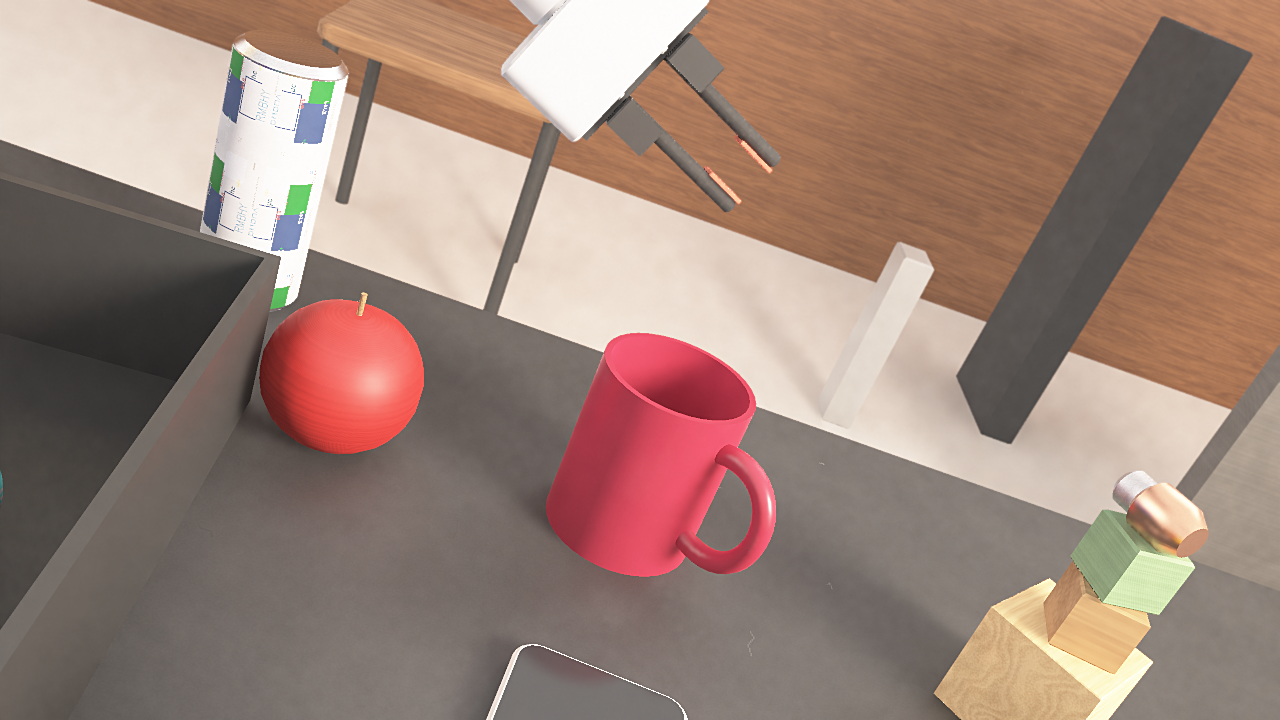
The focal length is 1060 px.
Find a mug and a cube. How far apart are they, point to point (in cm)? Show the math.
Mug: at (658, 461), depth ~ 44.3 cm
Cube: at (1128, 566), depth ~ 41.6 cm
Gap across the image ~ 18.8 cm
Depth gap = 44.3 - 41.6 = 2.7 cm
Straight-line distance = sqrt(gap across the image**2 + depth gap**2) = sqrt(18.8**2 + 2.7**2) = 19.0 cm
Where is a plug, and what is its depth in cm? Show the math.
Location: (1161, 514)
Opposite edges: (1140, 535), (1178, 491)
Size in pixels = sqrt((1178 - 1140)**2 + (535 - 491)**2) = 58 px
True size ~ 2.2 cm
Distance from the camera = focal length * true size / size in pixels = 1060 * 2.2 / 58 = 40.2 cm
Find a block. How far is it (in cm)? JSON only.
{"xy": [1091, 623], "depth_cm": 43.2}
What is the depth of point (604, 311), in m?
2.25
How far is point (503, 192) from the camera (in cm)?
263.9
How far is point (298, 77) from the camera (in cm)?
48.6
